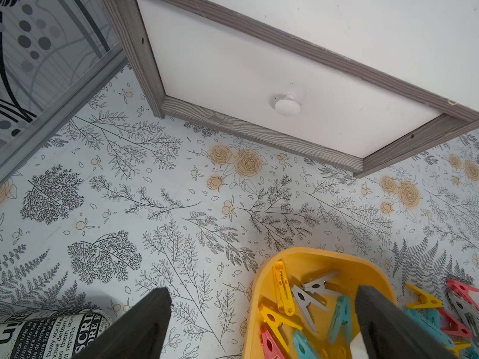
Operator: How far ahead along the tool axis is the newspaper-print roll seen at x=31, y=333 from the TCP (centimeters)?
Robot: 3.9
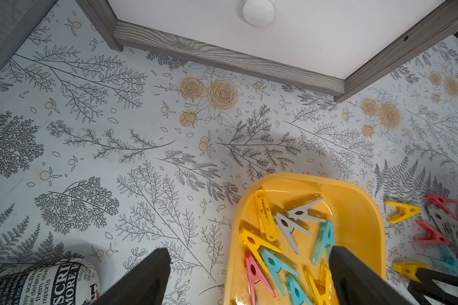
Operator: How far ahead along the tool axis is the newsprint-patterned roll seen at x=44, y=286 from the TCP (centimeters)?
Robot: 2.2
